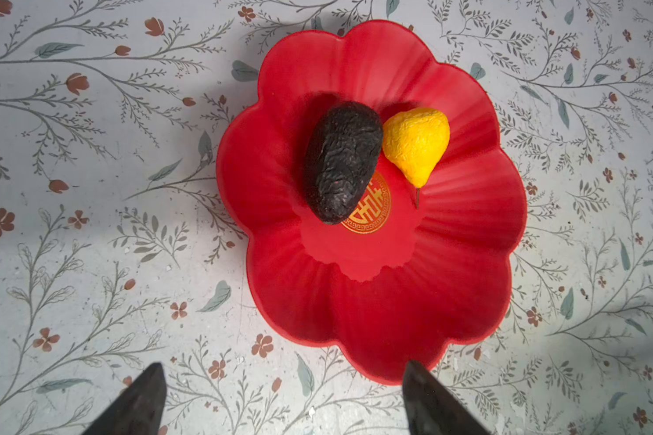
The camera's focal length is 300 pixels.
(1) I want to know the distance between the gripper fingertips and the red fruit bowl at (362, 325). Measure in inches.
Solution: about 5.8 in
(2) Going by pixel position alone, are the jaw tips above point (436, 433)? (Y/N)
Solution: Y
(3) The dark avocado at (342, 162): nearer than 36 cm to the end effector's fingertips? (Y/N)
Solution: Y
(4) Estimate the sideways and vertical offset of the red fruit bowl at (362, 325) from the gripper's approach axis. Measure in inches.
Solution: right by 2.5 in, down by 3.4 in
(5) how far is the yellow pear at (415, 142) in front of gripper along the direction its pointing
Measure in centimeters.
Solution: about 17.0 cm
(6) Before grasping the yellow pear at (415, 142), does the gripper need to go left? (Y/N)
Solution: N
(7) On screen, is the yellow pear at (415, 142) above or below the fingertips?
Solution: above
